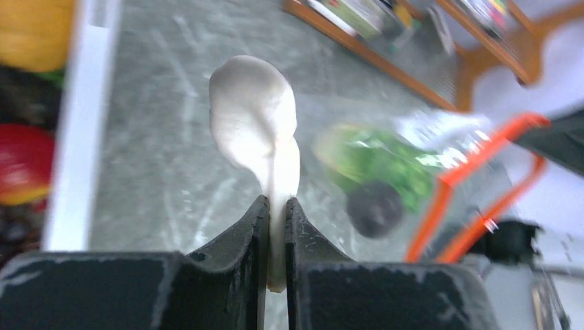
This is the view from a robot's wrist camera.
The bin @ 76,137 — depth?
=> roughly 20.8 cm
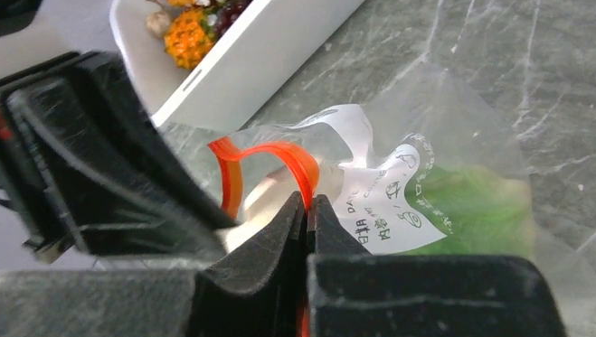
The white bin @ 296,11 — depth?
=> roughly 44.9 cm
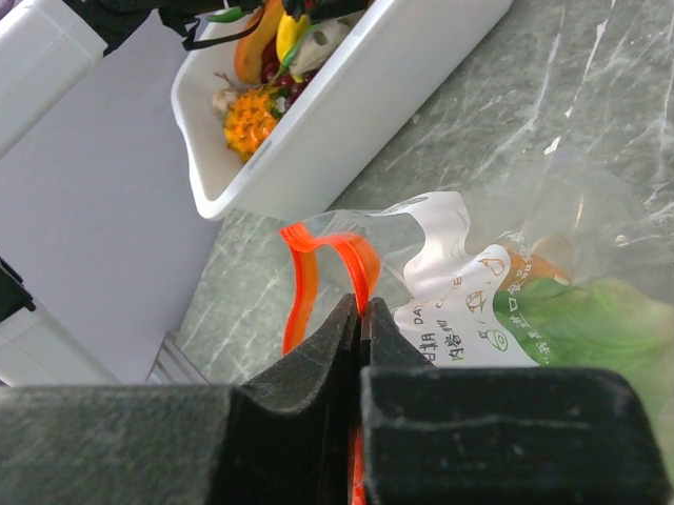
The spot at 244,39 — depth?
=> roughly 65.1 cm
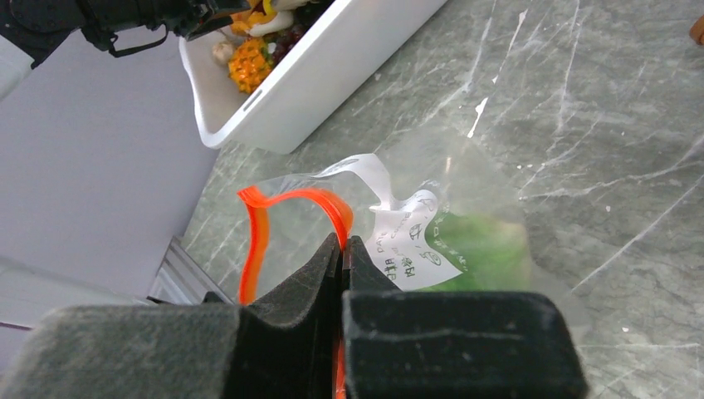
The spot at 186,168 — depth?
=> roughly 73.8 cm
